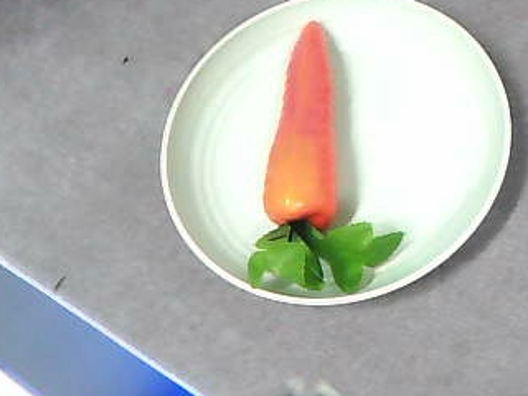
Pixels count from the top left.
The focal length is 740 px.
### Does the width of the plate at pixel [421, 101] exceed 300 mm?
no

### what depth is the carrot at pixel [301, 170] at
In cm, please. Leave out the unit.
39.3

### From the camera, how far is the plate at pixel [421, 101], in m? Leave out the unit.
0.435

